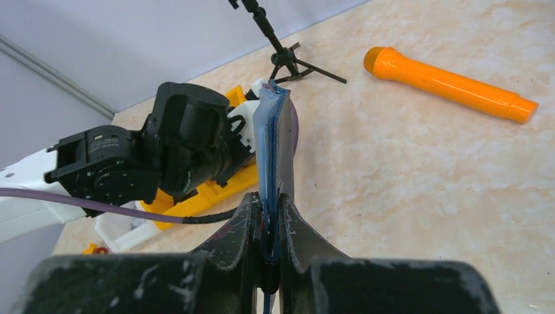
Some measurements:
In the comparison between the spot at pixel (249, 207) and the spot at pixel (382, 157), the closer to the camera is the spot at pixel (249, 207).
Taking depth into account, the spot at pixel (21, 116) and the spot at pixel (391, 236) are 97 centimetres apart.
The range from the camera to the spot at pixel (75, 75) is 85 centimetres.
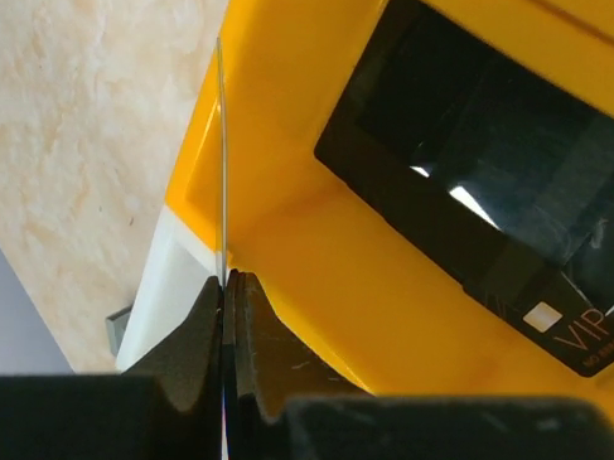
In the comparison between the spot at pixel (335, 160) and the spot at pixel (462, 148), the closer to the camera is the spot at pixel (462, 148).
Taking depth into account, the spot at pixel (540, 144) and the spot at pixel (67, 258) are 39 centimetres apart.
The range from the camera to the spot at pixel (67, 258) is 45 centimetres.
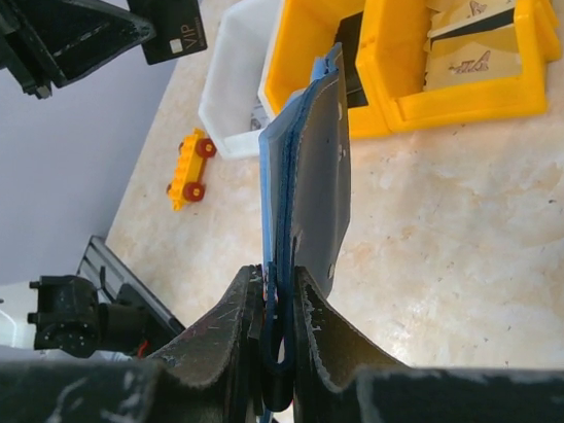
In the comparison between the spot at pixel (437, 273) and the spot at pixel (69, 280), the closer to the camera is the spot at pixel (437, 273).
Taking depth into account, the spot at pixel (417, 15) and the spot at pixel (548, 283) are 25 centimetres apart.
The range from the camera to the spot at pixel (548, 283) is 29 centimetres.
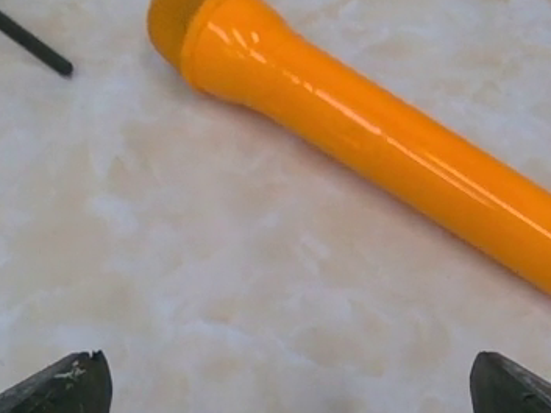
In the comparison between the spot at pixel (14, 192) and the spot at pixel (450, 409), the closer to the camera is the spot at pixel (450, 409).
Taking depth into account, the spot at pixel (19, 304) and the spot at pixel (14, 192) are 5 centimetres apart.
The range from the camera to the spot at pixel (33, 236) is 26 centimetres.
